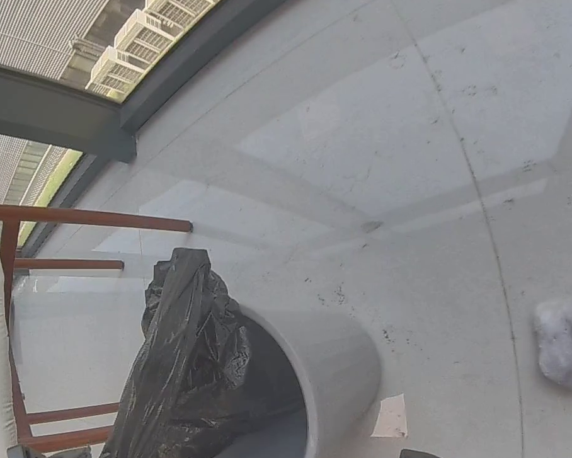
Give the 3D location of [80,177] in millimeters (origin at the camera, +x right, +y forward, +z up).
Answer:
(-721, 1039, 209)

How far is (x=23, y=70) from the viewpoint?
64.5 centimetres

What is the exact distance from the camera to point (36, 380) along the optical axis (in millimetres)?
1407

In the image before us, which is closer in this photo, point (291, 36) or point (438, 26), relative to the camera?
point (438, 26)

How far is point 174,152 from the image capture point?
803 mm

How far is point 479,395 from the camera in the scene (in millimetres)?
360

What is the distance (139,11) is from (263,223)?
1.897 feet

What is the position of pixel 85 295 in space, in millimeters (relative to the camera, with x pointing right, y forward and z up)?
(-729, 1035, -219)

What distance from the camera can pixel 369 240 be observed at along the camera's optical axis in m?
0.49

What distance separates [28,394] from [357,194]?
7.497 ft

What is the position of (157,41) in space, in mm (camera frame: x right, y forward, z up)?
(-307, 753, 489)

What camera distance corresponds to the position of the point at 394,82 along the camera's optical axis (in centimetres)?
49.7

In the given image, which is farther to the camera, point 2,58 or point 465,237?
point 2,58

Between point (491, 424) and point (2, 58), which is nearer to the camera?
point (491, 424)

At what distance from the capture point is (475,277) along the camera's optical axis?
395mm

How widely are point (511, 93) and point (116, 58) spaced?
2.808 ft

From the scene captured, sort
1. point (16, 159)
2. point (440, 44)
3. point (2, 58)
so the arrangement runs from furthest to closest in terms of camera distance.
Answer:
1. point (16, 159)
2. point (2, 58)
3. point (440, 44)

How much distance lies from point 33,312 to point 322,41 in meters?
1.90

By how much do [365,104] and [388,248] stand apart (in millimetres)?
234

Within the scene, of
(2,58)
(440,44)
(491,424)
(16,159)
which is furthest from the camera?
(16,159)

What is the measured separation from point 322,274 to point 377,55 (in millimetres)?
373

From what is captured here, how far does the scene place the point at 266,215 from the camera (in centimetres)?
60.5

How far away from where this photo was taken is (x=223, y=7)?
27.20 inches
